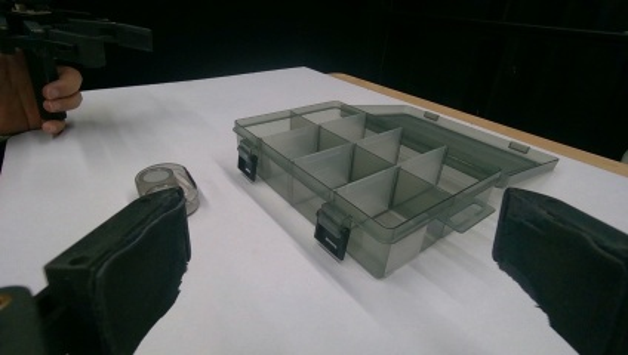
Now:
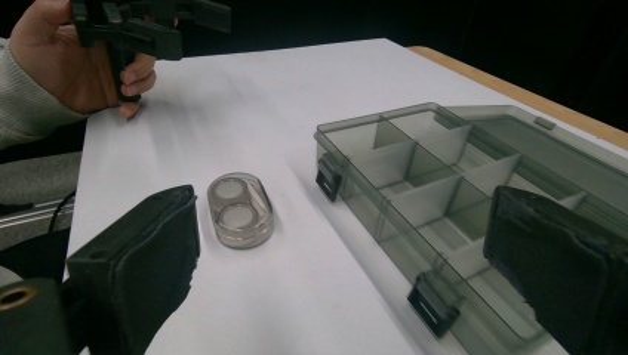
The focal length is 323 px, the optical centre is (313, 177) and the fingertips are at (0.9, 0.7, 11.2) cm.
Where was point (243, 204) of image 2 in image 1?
[169, 184]
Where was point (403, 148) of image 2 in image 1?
[309, 131]
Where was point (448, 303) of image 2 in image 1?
[338, 223]
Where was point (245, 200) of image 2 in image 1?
[171, 181]
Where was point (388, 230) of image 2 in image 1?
[298, 191]
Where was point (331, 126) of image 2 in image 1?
[248, 121]
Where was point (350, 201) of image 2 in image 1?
[269, 180]
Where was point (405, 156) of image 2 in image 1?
[312, 137]
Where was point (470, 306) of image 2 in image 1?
[355, 222]
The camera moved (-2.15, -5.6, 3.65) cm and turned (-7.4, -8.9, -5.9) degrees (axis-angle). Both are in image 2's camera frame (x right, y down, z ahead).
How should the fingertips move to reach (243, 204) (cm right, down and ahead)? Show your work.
Same point in image 1: (169, 184)
Lens distortion: small
Corrected for the turn = (169, 184) rotated by (7.4, 8.9, 5.9) degrees = (227, 131)
Shift in y = 131 − 204 = -73 px
Pixels from centre = 131 − 177 = -46 px
Depth = (focal length × move down − pixels from centre × move ahead) / shift = (323 × (-5.6) − (-46) × 3.65) / (-73) = (-1808.8 − (-167.9)) / (-73) = -1640.9 / (-73) = 22.5 cm
Right of the camera = (x − centre x) × depth / focal length = (243 − 313) × 22.5 / 323 = -4.9 cm
Down from the camera = (y − centre y) × depth / focal length = (204 − 177) × 22.5 / 323 = 1.9 cm
From the fingertips = (right, down, depth) − fingertips = (-4.9, 1.9, 22.5) − (0.9, 0.7, 11.2) = (-5.8, 1.2, 11.3) cm
If I closed now, would that point be between the fingertips? no
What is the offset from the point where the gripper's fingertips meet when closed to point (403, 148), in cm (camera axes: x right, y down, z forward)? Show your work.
Same point in image 1: (309, 131)
Lens distortion: small
Corrected for the turn = (309, 131) rotated by (7.4, 8.9, 5.9) degrees = (367, 89)
Shift in y = 89 − 148 = -59 px
Pixels from centre = 89 − 177 = -88 px
Depth = (focal length × move down − pixels from centre × move ahead) / shift = (323 × (-5.6) − (-88) × 3.65) / (-59) = (-1808.8 − (-321.2)) / (-59) = -1487.6 / (-59) = 25.2 cm
Right of the camera = (x − centre x) × depth / focal length = (403 − 313) × 25.2 / 323 = 7.0 cm
Down from the camera = (y − centre y) × depth / focal length = (148 − 177) × 25.2 / 323 = -2.3 cm
From the fingertips = (right, down, depth) − fingertips = (7.0, -2.3, 25.2) − (0.9, 0.7, 11.2) = (6.1, -3.0, 14.0) cm
If I closed now, would that point be between the fingertips? no
